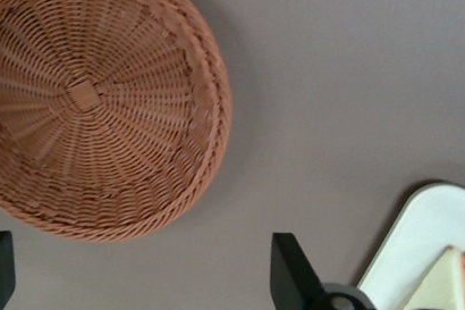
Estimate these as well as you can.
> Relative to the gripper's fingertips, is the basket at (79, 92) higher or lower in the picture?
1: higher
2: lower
1
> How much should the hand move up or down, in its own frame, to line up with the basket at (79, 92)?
up: 1.0 cm
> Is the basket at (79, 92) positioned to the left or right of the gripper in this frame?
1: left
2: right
1
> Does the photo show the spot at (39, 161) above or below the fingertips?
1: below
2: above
2
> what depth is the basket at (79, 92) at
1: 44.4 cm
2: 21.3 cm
1
